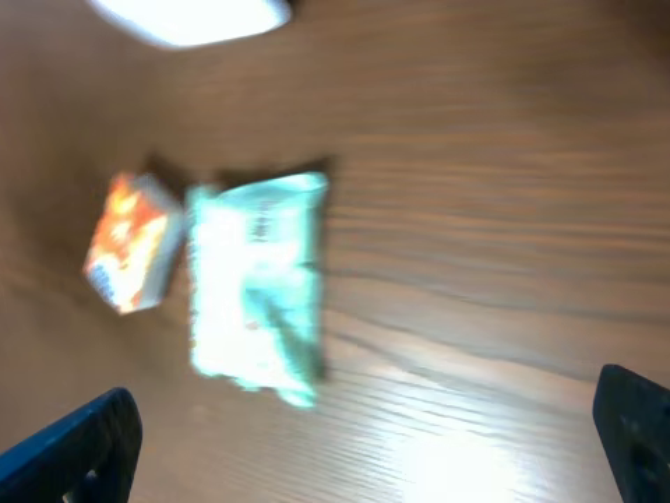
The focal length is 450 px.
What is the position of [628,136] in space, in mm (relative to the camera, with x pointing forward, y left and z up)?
(183, -123, 48)

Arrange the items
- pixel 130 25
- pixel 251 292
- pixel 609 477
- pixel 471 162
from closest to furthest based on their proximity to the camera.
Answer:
pixel 609 477 → pixel 471 162 → pixel 251 292 → pixel 130 25

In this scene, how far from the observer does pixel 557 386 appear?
20.6cm

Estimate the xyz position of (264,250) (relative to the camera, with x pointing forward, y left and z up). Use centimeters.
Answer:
(23.9, 3.6, 0.0)

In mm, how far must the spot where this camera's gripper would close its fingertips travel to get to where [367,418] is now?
169

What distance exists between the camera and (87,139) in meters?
0.332

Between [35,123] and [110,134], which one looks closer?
[110,134]

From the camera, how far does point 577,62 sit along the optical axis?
188mm

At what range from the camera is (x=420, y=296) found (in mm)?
231

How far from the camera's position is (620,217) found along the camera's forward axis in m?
0.187

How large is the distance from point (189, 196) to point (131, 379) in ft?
0.486

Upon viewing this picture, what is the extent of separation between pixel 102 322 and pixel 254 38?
0.234 metres

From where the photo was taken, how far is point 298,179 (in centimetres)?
24.1

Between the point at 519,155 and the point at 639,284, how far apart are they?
2.96 inches

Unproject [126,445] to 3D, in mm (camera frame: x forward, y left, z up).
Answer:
(88, 40, -37)

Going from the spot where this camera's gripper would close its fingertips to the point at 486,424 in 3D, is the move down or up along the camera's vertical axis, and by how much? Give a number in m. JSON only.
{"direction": "down", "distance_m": 0.052}

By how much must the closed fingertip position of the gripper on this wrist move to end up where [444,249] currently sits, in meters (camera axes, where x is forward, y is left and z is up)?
(0.128, -0.051, 0.036)

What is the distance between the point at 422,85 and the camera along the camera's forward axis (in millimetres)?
220

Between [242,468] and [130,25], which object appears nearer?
[130,25]

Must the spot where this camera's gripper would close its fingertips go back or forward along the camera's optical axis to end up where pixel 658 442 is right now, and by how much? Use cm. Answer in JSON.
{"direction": "back", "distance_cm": 2.4}

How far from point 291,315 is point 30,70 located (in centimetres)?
29.1

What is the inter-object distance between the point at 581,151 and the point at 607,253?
0.150 feet

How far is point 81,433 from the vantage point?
0.074m

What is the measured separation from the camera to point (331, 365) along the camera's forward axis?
0.260 metres

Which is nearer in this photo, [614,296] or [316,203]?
[614,296]

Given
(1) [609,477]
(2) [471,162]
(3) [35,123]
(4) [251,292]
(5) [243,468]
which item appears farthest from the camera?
(3) [35,123]

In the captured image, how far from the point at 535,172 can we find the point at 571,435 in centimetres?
12.3
